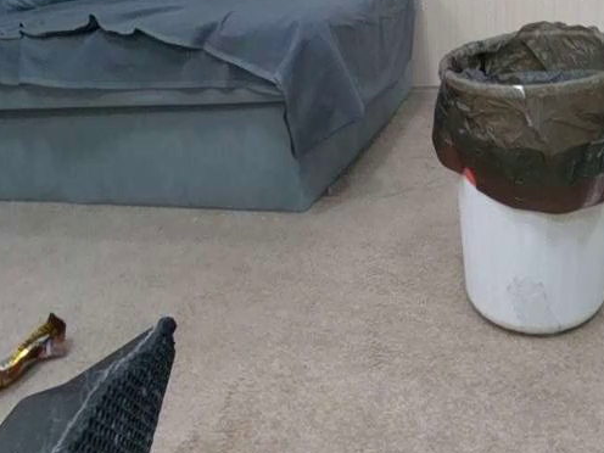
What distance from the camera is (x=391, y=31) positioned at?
4.506 feet

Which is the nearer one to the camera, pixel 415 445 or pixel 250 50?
pixel 415 445

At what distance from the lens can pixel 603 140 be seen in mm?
643

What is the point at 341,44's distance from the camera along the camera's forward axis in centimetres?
111.4

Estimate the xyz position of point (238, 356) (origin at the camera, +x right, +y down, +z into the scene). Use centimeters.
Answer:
(-8.1, 12.7, 77.9)

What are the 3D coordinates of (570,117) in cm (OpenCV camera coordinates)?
(29.3, -8.9, 63.2)

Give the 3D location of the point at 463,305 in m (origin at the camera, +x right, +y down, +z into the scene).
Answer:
(0.224, 0.082, 0.808)

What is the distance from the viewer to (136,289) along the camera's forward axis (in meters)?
0.959

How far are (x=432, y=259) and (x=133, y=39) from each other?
0.637 meters

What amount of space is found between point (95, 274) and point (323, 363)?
0.465 metres

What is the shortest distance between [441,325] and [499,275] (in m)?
0.092

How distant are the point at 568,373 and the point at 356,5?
736 millimetres

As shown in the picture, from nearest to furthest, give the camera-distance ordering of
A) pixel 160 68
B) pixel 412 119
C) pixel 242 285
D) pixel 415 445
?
pixel 415 445 → pixel 242 285 → pixel 160 68 → pixel 412 119

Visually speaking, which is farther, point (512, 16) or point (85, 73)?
point (512, 16)

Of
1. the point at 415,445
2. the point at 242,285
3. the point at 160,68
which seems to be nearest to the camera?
the point at 415,445

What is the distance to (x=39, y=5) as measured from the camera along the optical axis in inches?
65.69

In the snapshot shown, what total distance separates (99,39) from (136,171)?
20.6cm

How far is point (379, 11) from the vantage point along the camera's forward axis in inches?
51.43

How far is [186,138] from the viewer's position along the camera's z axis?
1205 mm

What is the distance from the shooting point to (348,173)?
4.134 ft

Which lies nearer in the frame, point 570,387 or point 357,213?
point 570,387

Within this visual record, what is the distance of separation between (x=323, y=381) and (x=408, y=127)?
810 mm

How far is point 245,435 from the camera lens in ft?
2.143
